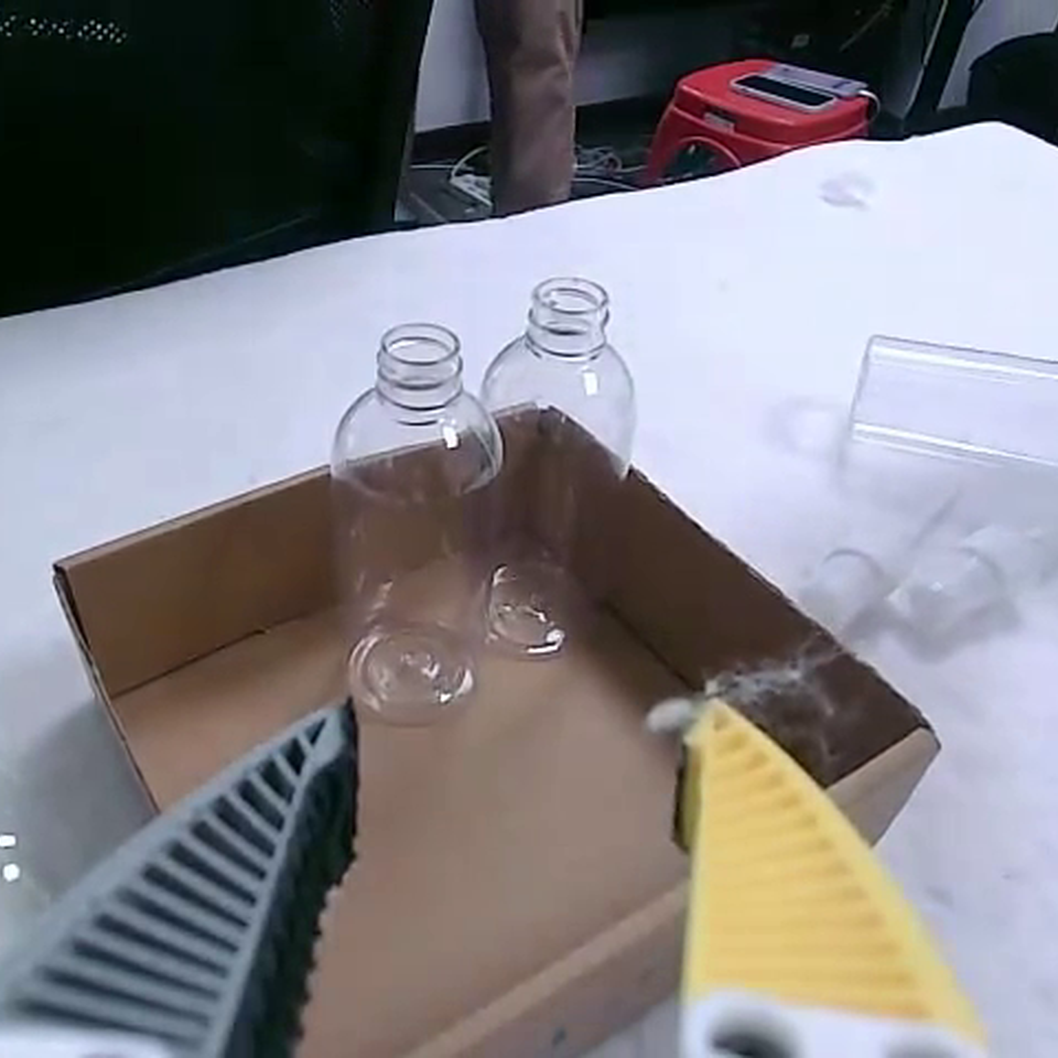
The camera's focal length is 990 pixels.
Q1. Which direction should the bottle at [415, 463] be pushed, away from the camera or toward the camera, so it ends up the same distance from the lens as the red stool at [715, 131]?
A1. away from the camera

Q2. Using the usual image convention with the origin at the top-left corner, which has a smaller row index: the red stool at [715, 131] or the bottle at [415, 463]?
A2. the red stool

Q3. After a 90-degree counterclockwise rotation of the image, is the bottle at [415, 463] positioned below or above the red stool at [715, 131]?
A3. below

Q4. Would moving the bottle at [415, 463] a bit to the right, as the camera sees it, bring it sideways closer to the red stool at [715, 131]?
A4. yes

